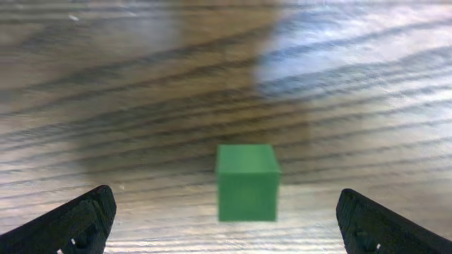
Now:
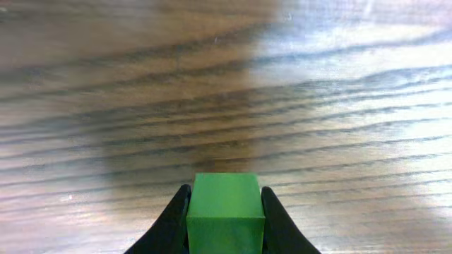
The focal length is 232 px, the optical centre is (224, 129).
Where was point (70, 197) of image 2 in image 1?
[124, 186]
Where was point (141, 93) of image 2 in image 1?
[190, 85]
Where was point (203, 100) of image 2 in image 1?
[246, 89]
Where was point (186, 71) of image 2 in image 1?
[231, 63]
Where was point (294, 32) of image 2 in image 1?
[330, 20]
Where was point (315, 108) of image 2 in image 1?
[353, 92]
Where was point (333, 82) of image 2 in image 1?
[370, 66]
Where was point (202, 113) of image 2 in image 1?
[245, 101]
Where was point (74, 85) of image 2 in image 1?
[132, 81]
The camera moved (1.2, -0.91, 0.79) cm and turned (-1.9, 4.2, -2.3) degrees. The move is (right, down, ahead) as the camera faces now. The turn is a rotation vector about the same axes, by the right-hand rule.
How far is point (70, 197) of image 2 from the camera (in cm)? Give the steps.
Same point in image 1: (124, 186)
Lens distortion: small
Corrected for the turn = (124, 186) rotated by (1.9, -4.2, 2.3) degrees = (102, 175)
Parallax in x = 102 - 70 = 32 px
Pixels from centre = 102 - 224 = -122 px
Depth = (focal length * move right - pixels from centre * move ahead) / parallax = (232 * 1.2 - (-122) * 0.79) / 32 = (278.4 - (-96.38)) / 32 = 374.78 / 32 = 11.7 cm
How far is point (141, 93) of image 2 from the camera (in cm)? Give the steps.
Same point in image 1: (190, 85)
Lens distortion: small
Corrected for the turn = (190, 85) rotated by (1.9, -4.2, 2.3) degrees = (174, 75)
Parallax in x = 174 - 141 = 33 px
Pixels from centre = 174 - 224 = -50 px
Depth = (focal length * move right - pixels from centre * move ahead) / parallax = (232 * 1.2 - (-50) * 0.79) / 33 = (278.4 - (-39.5)) / 33 = 317.9 / 33 = 9.6 cm
